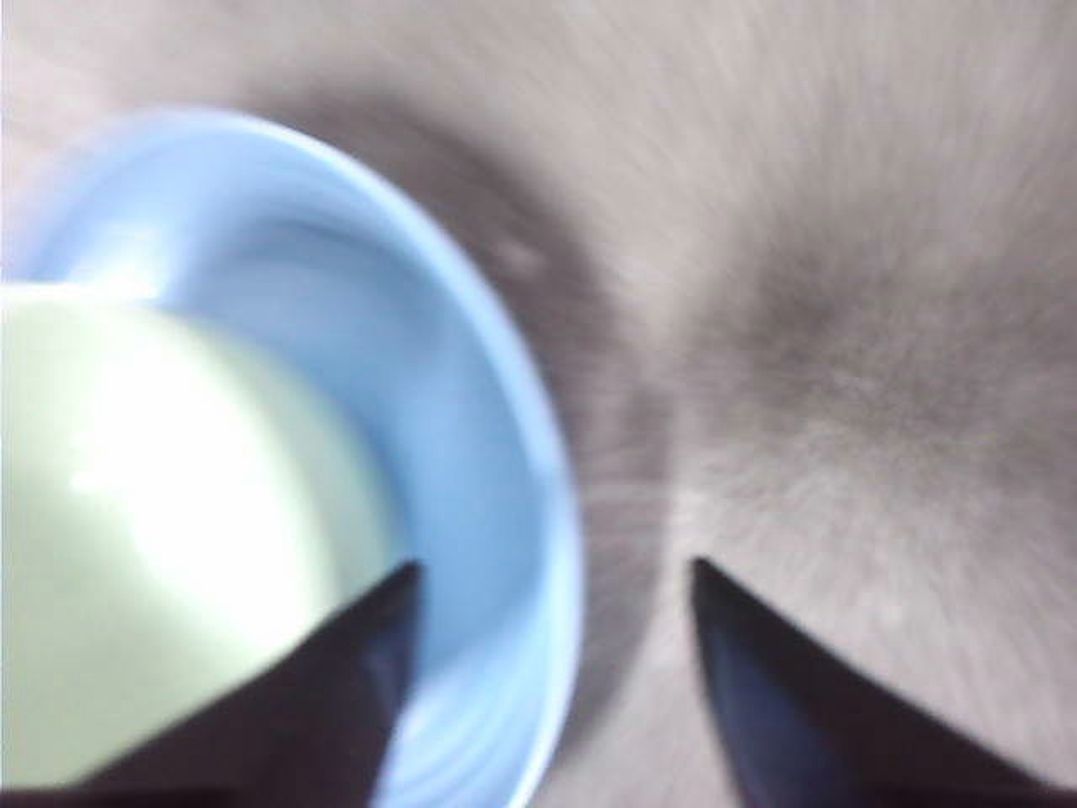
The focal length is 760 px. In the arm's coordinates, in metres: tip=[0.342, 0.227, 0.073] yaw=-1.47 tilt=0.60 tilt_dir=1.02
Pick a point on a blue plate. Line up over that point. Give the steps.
Blue plate: at (229, 219)
Spot straight below the gripper: (651, 539)
Offset right in the image ≈ -0.109 m
Offset up in the image ≈ 0.073 m
Image right, in the arm's axes = (cos(yaw), sin(yaw)) = (cos(-1.47), sin(-1.47)) = (0.101, -0.995)
Image up, in the arm's axes = (-sin(yaw), cos(yaw)) = (0.995, 0.101)
Move = offset right × image right + offset up × image up = -0.109 × (0.101, -0.995) + 0.073 × (0.995, 0.101) = (0.062, 0.116) m
Target = tip + move = (0.342, 0.227) + (0.062, 0.116) = (0.404, 0.343) m
Length of the move = √(0.062² + 0.116²) = 0.132 m
Lined up before the move (within 0.02 m)? 0.132 ≥ 0.02, so no
